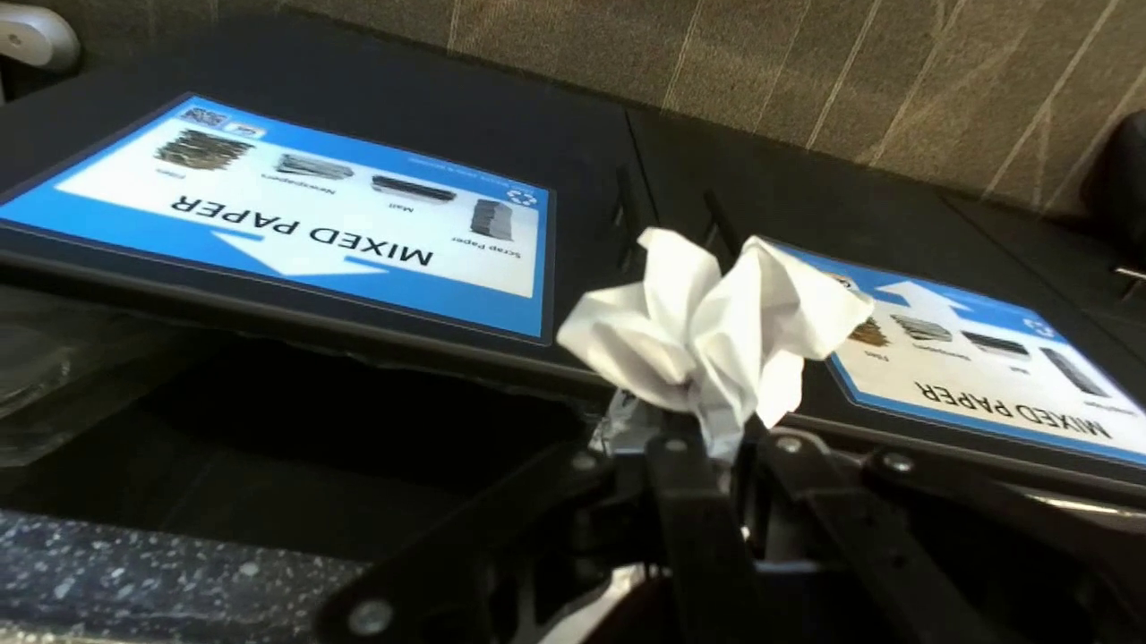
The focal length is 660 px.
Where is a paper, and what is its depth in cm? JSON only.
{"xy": [716, 332], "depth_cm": 13.7}
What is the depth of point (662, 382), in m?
0.14
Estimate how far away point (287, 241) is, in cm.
37.4
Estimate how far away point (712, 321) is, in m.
0.14
